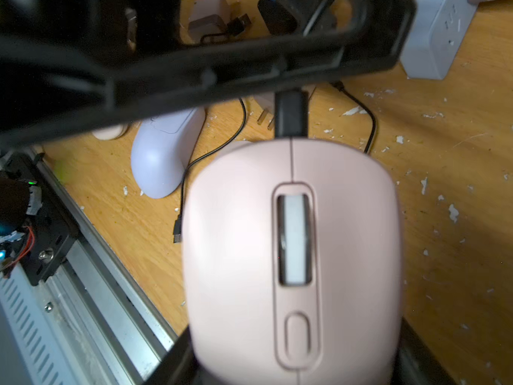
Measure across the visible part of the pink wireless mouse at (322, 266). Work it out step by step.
True size ≈ 5.5 cm
Edge pixels: (183, 266), (401, 266)
Apparent size = 401 - 183 = 218 px
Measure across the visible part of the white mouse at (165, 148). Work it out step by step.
True size ≈ 5.4 cm
Edge pixels: (135, 137), (189, 157)
Apparent size = √((189 - 135)² + (157 - 137)²) = 58 px
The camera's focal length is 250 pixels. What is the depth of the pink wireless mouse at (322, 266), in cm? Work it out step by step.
Distance = focal length · true size / apparent size = 250 · 5.5 / 218 = 6.3 cm
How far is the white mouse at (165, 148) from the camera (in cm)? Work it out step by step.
Distance = focal length · true size / apparent size = 250 · 5.4 / 58 = 23.3 cm
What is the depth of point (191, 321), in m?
0.064
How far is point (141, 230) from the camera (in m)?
0.263
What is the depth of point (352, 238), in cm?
6.1
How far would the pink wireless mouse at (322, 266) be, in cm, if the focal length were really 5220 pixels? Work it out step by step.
Distance = focal length · true size / apparent size = 5220 · 5.5 / 218 = 131.7 cm
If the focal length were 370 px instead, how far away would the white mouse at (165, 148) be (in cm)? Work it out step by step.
Distance = focal length · true size / apparent size = 370 · 5.4 / 58 = 34.4 cm
